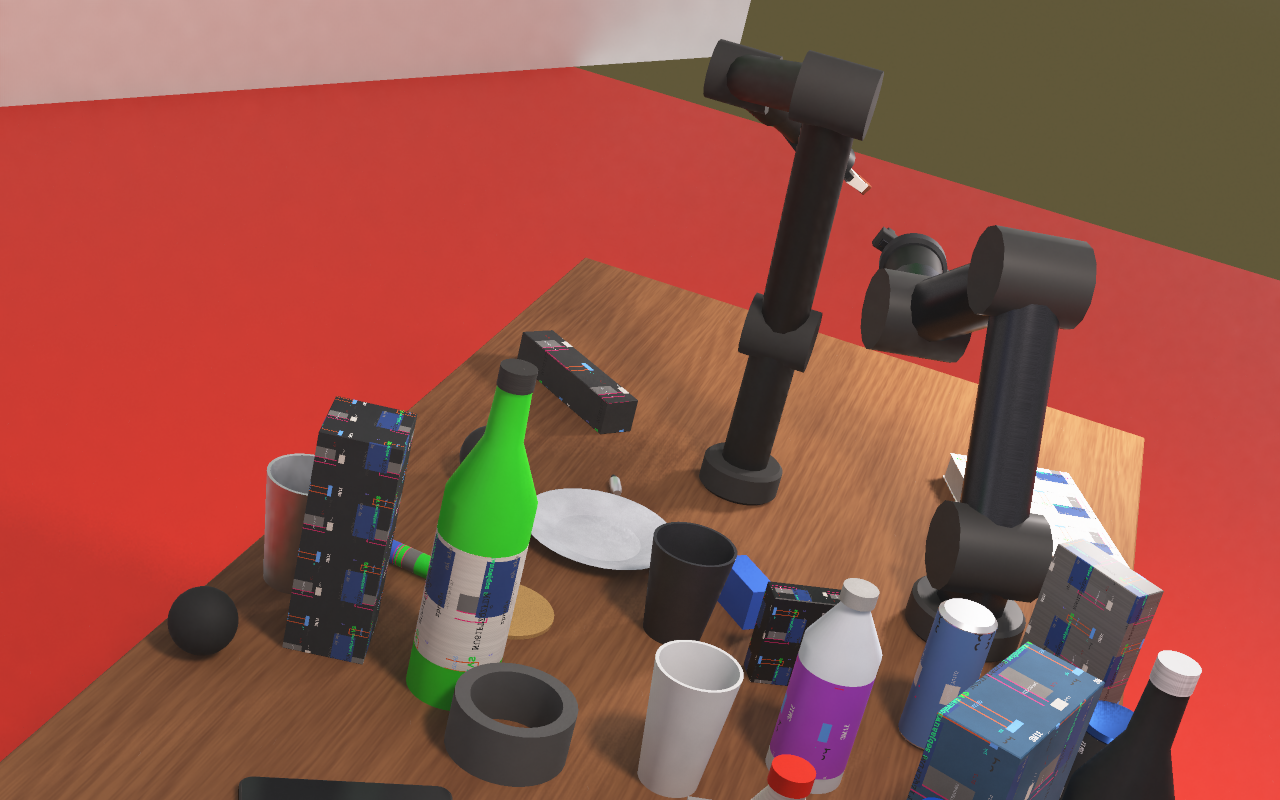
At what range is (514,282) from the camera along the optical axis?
14.203 feet

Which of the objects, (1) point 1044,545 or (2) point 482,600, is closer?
(2) point 482,600

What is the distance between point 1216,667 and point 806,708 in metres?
2.138

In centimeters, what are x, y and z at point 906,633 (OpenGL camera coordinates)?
(26.4, -23.1, -176.9)

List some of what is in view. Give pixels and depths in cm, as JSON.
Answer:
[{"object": "ball", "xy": [203, 620], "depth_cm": 144.0}, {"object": "can", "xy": [947, 665], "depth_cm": 154.7}]

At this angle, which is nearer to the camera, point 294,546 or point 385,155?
point 294,546

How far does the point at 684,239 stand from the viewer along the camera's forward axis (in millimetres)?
4904

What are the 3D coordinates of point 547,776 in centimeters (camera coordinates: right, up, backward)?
(-7.4, -30.0, -142.1)

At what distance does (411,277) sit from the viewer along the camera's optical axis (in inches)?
165.72

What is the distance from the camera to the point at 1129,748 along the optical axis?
1.217 m

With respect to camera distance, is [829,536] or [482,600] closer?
[482,600]

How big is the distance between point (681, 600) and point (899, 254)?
0.590 meters

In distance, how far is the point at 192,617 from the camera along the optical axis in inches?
56.68

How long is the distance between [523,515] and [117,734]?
0.351m

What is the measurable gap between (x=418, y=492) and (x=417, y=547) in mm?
109

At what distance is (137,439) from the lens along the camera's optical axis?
126.75 inches

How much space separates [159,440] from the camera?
10.611 ft

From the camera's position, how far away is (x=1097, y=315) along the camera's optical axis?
16.801ft
